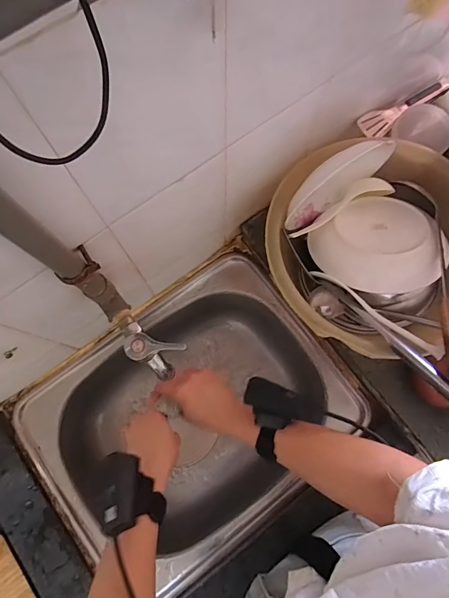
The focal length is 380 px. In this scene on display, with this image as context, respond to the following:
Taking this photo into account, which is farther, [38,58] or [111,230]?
[111,230]

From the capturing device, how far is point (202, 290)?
669 millimetres

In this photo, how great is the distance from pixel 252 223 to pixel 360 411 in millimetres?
357

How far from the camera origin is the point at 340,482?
382mm

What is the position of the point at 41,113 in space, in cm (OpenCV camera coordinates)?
(-11.4, -11.6, 24.5)

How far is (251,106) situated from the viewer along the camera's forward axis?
1.250 feet

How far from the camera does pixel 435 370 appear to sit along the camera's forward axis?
43.9 centimetres

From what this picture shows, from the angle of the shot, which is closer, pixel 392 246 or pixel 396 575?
pixel 396 575

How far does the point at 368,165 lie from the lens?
57.1cm

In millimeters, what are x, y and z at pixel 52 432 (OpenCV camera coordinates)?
(-275, 213, 616)

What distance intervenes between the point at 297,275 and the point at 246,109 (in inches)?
11.14

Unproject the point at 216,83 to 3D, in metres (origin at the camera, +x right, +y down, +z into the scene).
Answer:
(-0.006, -0.179, 0.324)

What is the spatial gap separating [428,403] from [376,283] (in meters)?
0.205

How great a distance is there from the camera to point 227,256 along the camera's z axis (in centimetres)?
67.9

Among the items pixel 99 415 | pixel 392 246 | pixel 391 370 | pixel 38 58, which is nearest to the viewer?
pixel 38 58

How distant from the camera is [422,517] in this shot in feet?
0.916

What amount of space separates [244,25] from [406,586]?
407 mm

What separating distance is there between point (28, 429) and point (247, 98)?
0.570 meters

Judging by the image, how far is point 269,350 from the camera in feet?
2.516

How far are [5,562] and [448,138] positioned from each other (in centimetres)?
90.1

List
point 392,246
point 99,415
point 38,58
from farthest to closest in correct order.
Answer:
point 99,415 > point 392,246 > point 38,58

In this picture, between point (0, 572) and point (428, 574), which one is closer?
point (428, 574)

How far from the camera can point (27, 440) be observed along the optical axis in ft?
1.984
